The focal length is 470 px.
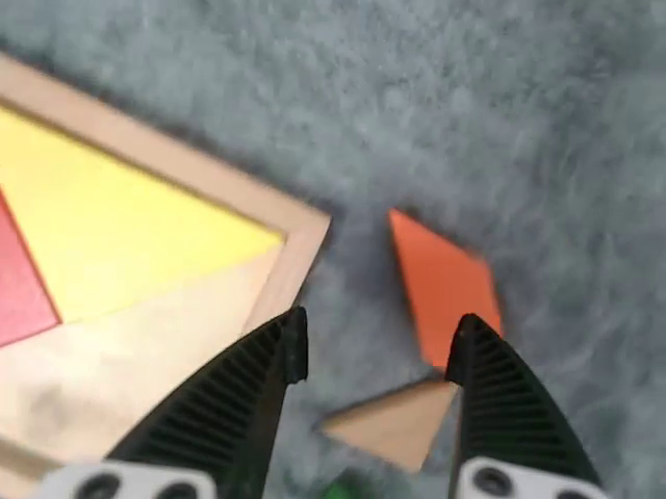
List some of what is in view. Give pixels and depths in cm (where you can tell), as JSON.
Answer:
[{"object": "blurred green scrap", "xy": [339, 487]}, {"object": "tray", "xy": [302, 250], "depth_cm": 14.3}]

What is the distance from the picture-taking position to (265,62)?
0.472ft

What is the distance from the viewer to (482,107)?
149mm

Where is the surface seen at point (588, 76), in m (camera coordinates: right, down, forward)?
(0.082, -0.052, 0.149)

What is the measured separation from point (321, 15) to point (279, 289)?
3.30 inches

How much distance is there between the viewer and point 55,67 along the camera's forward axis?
141 mm

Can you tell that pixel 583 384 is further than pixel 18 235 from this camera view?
Yes

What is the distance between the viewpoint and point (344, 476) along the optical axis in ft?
0.545

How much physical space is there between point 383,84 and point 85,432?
0.146 m

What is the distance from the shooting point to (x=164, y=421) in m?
0.086

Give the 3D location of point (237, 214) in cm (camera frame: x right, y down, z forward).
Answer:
(-2.7, -0.9, 14.1)

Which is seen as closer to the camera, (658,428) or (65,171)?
(65,171)

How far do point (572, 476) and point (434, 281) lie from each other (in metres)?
0.080

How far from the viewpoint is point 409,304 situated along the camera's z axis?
15.7 cm

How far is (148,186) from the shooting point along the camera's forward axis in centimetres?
13.9

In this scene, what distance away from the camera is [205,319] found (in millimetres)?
148

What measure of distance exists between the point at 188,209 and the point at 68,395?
72 millimetres
